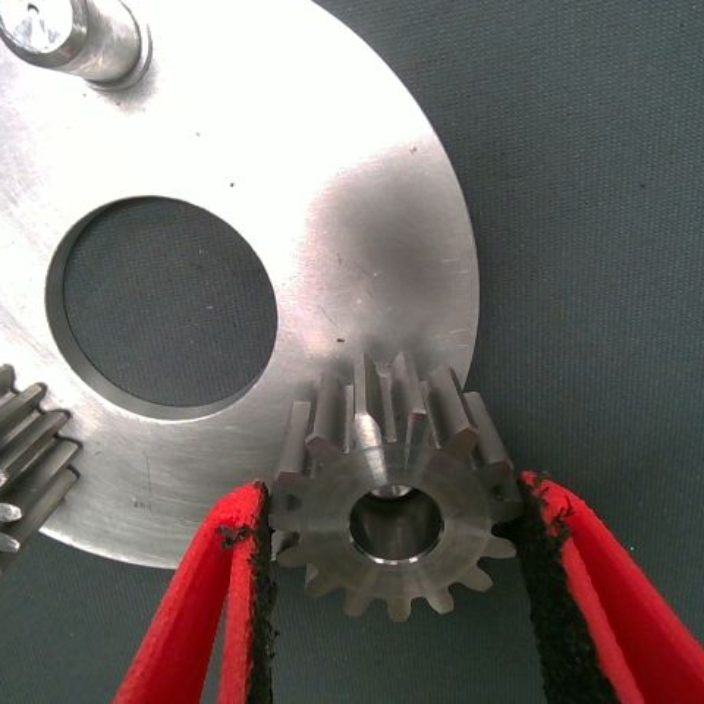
If the photo were rotated 90 degrees clockwise, which would be further right: the carrier disc or the planetary gear?

The carrier disc

If the photo were flipped upside down, which of the planetary gear or the carrier disc would end up nearer the bottom edge?

The carrier disc

